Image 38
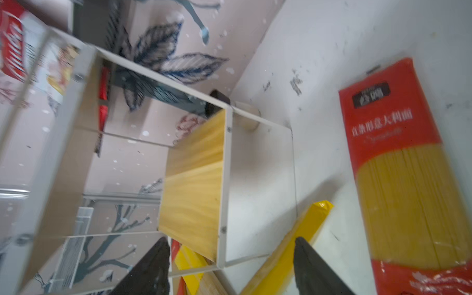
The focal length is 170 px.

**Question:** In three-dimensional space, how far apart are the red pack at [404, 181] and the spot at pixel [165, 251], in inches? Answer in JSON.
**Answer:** {"estimate_in": 9.6}

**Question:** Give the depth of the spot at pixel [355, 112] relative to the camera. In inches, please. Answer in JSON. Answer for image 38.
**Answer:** {"estimate_in": 9.7}

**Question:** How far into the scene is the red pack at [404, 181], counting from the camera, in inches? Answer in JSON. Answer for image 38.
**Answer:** {"estimate_in": 7.6}

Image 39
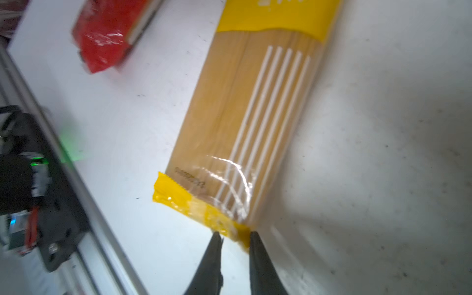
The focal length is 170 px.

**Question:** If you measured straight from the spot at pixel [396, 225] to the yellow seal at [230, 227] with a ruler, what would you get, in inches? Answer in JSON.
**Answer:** {"estimate_in": 3.8}

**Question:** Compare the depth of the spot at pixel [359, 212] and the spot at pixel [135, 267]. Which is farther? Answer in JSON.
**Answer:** {"estimate": "spot at pixel [135, 267]"}

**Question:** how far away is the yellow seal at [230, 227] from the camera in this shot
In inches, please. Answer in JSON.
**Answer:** {"estimate_in": 3.7}

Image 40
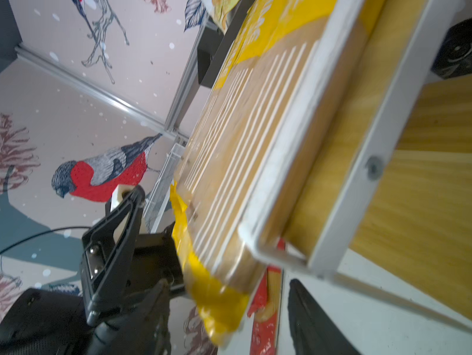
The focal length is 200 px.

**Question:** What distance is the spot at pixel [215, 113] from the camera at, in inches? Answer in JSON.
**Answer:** {"estimate_in": 7.9}

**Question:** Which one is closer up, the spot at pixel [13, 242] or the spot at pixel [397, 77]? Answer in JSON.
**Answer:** {"estimate": "spot at pixel [397, 77]"}

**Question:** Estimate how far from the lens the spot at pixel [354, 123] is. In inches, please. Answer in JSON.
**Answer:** {"estimate_in": 2.8}

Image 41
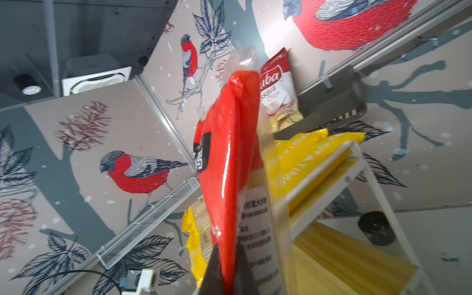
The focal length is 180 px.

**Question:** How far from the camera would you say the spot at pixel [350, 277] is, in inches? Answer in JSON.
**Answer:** {"estimate_in": 11.8}

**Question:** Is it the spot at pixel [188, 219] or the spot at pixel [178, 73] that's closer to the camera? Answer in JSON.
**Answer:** {"estimate": "spot at pixel [188, 219]"}

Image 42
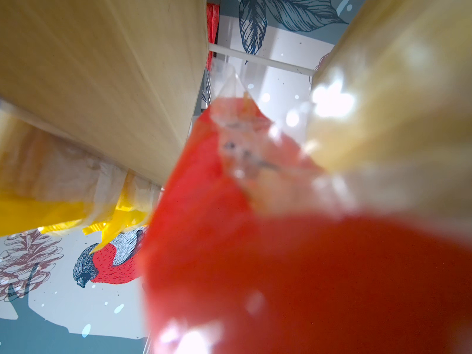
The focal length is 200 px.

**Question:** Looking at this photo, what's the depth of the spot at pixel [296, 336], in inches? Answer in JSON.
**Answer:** {"estimate_in": 2.5}

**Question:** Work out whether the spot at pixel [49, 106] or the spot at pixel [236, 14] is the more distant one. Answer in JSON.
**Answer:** {"estimate": "spot at pixel [236, 14]"}

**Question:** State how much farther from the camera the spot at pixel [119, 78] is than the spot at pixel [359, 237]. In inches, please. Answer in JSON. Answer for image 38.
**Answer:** {"estimate_in": 11.1}

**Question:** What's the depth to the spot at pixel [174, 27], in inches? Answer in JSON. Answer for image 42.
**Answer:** {"estimate_in": 6.0}

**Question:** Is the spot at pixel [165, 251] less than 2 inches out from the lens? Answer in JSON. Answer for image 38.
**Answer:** {"estimate": false}

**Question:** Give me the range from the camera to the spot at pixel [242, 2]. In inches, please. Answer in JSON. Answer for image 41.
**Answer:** {"estimate_in": 22.6}

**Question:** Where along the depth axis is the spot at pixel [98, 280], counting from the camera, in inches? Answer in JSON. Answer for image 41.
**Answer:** {"estimate_in": 24.5}

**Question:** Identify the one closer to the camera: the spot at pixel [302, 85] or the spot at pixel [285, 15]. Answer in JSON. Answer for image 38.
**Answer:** {"estimate": "spot at pixel [302, 85]"}

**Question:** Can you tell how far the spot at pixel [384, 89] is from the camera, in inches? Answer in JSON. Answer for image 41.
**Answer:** {"estimate_in": 19.0}

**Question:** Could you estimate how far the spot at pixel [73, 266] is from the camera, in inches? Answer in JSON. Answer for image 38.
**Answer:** {"estimate_in": 23.9}

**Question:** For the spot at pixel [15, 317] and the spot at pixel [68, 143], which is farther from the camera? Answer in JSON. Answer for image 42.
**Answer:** {"estimate": "spot at pixel [15, 317]"}

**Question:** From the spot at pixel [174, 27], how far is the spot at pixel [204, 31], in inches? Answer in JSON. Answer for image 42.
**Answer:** {"estimate_in": 4.1}

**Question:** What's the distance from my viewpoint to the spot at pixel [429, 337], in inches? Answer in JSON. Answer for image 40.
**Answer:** {"estimate_in": 10.7}

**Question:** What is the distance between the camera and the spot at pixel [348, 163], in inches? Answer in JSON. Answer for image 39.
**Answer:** {"estimate_in": 4.2}

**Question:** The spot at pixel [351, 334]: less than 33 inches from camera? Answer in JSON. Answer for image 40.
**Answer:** {"estimate": true}

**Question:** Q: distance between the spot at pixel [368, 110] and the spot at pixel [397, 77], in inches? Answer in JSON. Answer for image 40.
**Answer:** {"estimate_in": 0.4}

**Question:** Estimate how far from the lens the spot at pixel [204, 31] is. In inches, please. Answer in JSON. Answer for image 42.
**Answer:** {"estimate_in": 9.4}

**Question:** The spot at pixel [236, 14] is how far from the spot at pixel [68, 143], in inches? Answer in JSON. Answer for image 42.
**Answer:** {"estimate_in": 18.3}

